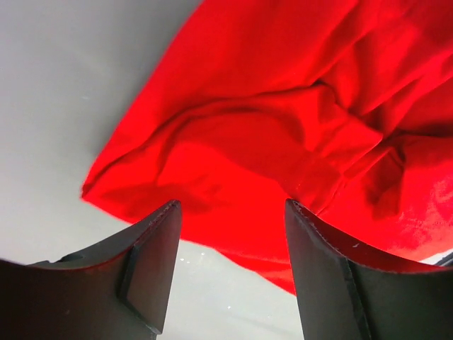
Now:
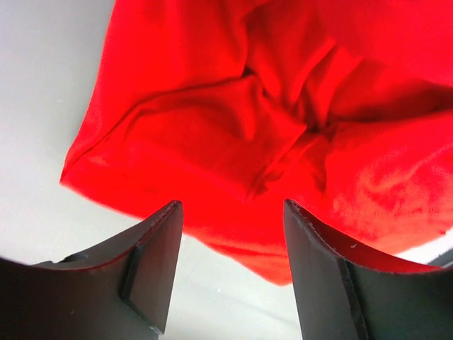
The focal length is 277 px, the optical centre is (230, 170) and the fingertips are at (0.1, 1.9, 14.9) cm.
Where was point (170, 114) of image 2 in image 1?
[223, 120]
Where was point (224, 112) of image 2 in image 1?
[284, 121]
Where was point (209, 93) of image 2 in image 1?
[270, 101]
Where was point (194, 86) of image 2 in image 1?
[256, 93]
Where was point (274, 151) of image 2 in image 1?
[340, 161]
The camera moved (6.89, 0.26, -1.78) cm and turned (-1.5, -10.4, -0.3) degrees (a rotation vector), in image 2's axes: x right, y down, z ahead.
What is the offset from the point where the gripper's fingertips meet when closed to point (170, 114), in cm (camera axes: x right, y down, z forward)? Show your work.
In image 1: (223, 120)
Lens distortion: small
Without the rotation = (223, 120) rotated by (1.5, 10.4, 0.3) degrees = (274, 112)
Parallax in x = 274 - 170 = 104 px
Pixels from centre = 274 - 230 = 44 px
Depth = (focal length × move right - pixels from centre × move ahead) / parallax = (277 × 6.89 - 44 × (-1.78)) / 104 = (1908.53 - (-78.32)) / 104 = 1986.85 / 104 = 19.1 cm
Right of the camera = (x - centre x) × depth / focal length = (170 - 230) × 19.1 / 277 = -4.1 cm
Down from the camera = (y - centre y) × depth / focal length = (114 - 170) × 19.1 / 277 = -3.9 cm
From the fingertips = (right, down, depth) - fingertips = (-4.1, -3.9, 19.1) - (0.1, 1.9, 14.9) = (-4.2, -5.8, 4.2) cm
Is that point where the fingertips would close? no
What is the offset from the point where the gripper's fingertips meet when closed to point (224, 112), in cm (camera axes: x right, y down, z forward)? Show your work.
In image 1: (284, 121)
Lens distortion: small
Without the rotation = (284, 121) rotated by (1.5, 10.4, 0.3) degrees = (339, 111)
Parallax in x = 339 - 224 = 115 px
Pixels from centre = 339 - 230 = 109 px
Depth = (focal length × move right - pixels from centre × move ahead) / parallax = (277 × 6.89 - 109 × (-1.78)) / 115 = (1908.53 - (-194.02)) / 115 = 2102.55 / 115 = 18.3 cm
Right of the camera = (x - centre x) × depth / focal length = (224 - 230) × 18.3 / 277 = -0.4 cm
Down from the camera = (y - centre y) × depth / focal length = (112 - 170) × 18.3 / 277 = -3.8 cm
From the fingertips = (right, down, depth) - fingertips = (-0.4, -3.8, 18.3) - (0.1, 1.9, 14.9) = (-0.5, -5.7, 3.4) cm
Is that point where the fingertips would close? no
